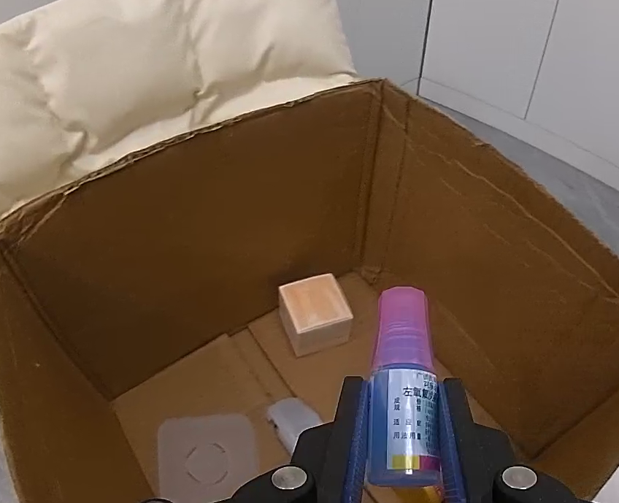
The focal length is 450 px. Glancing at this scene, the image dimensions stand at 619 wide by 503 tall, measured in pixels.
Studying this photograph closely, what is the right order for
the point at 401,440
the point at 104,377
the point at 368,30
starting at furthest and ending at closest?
the point at 368,30, the point at 104,377, the point at 401,440

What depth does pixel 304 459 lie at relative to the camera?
0.084 m

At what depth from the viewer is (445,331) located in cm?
37.9

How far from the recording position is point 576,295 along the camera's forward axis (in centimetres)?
23.5

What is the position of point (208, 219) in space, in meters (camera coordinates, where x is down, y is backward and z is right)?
(-0.023, -0.312, -0.072)

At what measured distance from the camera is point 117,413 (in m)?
0.360

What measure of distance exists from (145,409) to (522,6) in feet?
4.540

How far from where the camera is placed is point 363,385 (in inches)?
4.48

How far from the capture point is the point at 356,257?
448 mm

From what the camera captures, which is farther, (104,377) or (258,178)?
(104,377)

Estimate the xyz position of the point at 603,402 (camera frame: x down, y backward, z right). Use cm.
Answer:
(9.9, -23.3, 18.8)

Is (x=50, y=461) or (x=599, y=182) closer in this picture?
(x=50, y=461)

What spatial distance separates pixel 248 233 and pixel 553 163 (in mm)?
1286

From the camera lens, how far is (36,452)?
0.524 ft

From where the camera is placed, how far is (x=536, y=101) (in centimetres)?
125.4

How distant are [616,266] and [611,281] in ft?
0.038

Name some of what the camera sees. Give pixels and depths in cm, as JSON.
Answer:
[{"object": "cream padded armchair", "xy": [109, 78], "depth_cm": 39.3}, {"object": "translucent pink cap", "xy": [401, 354], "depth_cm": 11.8}, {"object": "translucent square plastic lid", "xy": [206, 447], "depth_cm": 31.4}, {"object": "open brown cardboard box", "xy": [474, 239], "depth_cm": 30.4}]

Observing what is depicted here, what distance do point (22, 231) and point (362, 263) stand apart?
323 millimetres
